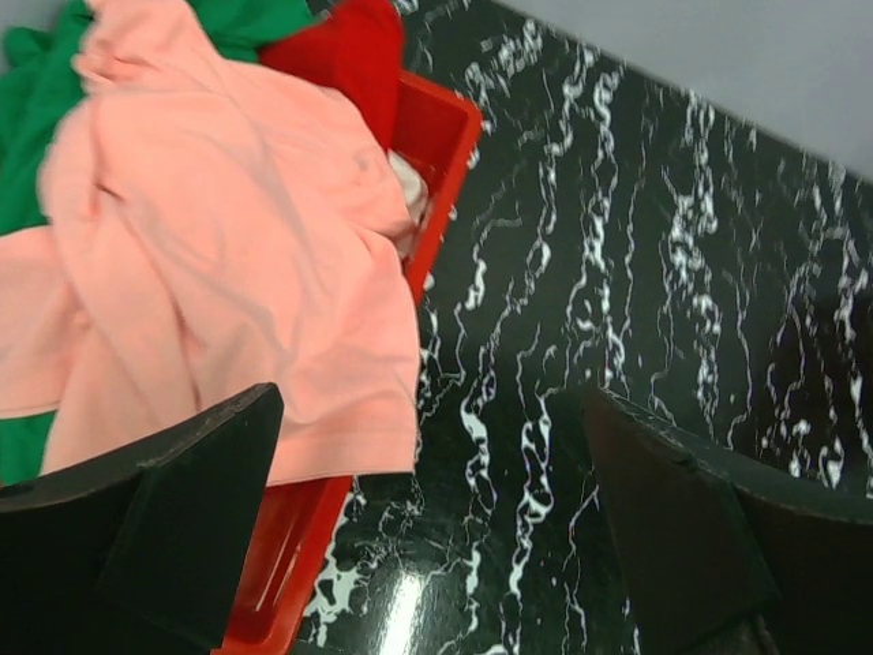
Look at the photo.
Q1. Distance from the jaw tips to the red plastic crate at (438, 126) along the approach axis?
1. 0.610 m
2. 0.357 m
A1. 2

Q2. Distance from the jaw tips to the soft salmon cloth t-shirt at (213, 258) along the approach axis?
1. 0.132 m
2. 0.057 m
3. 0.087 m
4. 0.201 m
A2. 1

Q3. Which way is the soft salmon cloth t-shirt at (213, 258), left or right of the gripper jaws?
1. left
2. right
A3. 1

